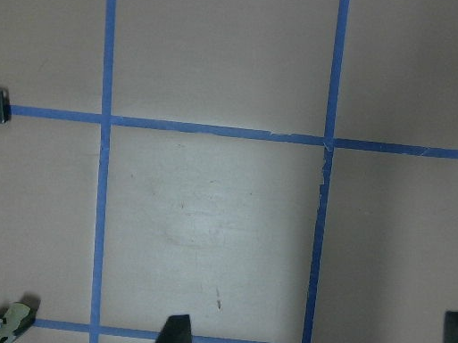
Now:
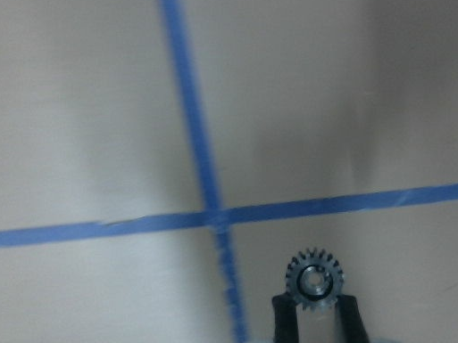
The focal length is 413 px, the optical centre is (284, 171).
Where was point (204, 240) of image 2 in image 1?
[319, 154]
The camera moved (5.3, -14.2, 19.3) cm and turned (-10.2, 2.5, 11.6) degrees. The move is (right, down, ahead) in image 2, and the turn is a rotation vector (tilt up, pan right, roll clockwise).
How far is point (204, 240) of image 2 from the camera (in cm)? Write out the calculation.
Match in image 1: (319, 154)
Lens distortion: small
Corrected for the turn = (319, 154) rotated by (10.2, -2.5, -11.6) degrees = (290, 75)
Shift in y = 75 - 240 = -165 px
Pixels from centre = 75 - 171 = -96 px
Depth = (focal length * move down - pixels from centre * move ahead) / shift = (413 * (-14.2) - (-96) * 19.3) / (-165) = (-5864.6 - (-1852.8)) / (-165) = -4011.8 / (-165) = 24.3 cm
